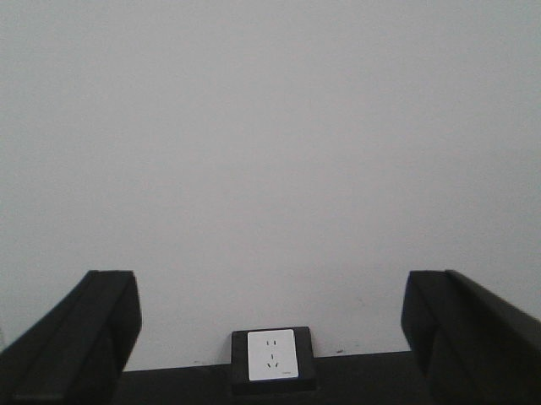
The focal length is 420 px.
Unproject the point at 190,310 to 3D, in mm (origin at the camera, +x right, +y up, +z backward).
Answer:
(-148, -227, -779)

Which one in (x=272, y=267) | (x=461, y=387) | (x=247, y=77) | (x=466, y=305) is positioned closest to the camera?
(x=461, y=387)

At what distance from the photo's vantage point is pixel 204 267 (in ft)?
2.490

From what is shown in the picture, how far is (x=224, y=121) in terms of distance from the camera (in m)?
0.699

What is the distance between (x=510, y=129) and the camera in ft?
2.361

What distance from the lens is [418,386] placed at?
68.8cm

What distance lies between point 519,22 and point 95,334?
0.794 metres

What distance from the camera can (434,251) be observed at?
769 millimetres

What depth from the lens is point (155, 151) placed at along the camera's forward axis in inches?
27.80

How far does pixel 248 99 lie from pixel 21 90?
36.4cm

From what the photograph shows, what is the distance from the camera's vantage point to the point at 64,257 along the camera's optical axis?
74.4 centimetres

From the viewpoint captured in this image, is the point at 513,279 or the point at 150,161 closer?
the point at 150,161

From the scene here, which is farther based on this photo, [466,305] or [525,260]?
[525,260]

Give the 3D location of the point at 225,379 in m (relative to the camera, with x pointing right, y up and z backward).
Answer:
(-0.079, -0.337, -0.738)

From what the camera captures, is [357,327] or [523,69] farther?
[357,327]

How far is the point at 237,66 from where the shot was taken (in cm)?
67.9

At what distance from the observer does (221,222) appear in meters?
0.740

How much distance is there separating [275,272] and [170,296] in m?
0.200

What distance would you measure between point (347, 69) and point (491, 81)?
0.243m

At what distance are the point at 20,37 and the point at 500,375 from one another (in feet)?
2.526

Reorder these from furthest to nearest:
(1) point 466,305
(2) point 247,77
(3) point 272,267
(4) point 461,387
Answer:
1. (3) point 272,267
2. (2) point 247,77
3. (1) point 466,305
4. (4) point 461,387

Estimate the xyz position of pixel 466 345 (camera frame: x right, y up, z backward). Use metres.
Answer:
(0.040, -0.033, -0.087)

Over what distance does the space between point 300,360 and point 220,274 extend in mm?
205
